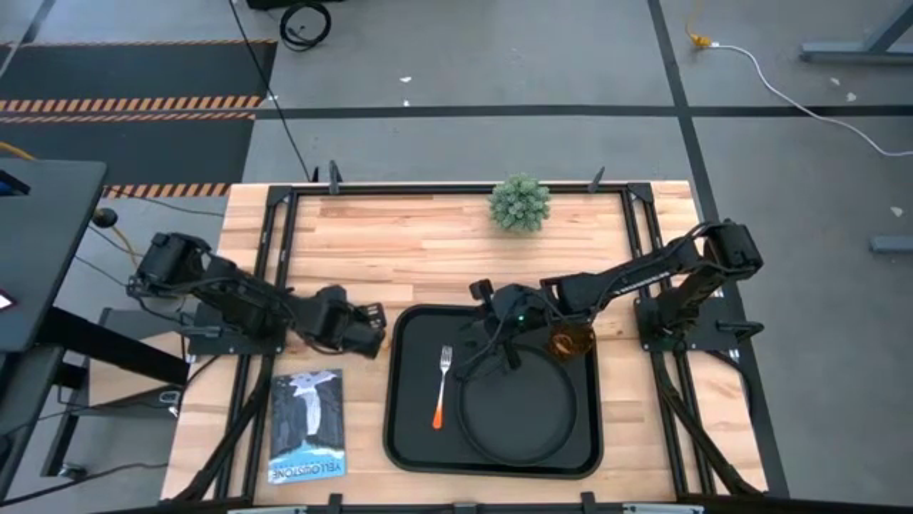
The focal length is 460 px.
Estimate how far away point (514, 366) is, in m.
0.841
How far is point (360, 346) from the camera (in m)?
0.840
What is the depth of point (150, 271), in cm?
66.0
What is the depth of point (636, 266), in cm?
71.0
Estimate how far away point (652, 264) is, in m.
0.695
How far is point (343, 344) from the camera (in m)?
0.840
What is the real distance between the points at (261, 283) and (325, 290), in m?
0.230
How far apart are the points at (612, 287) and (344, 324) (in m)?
0.474
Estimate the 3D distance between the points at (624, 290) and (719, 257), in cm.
14.8
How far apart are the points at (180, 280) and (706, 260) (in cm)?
83.3
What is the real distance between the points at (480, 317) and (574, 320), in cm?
18.6
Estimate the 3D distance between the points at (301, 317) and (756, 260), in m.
0.713
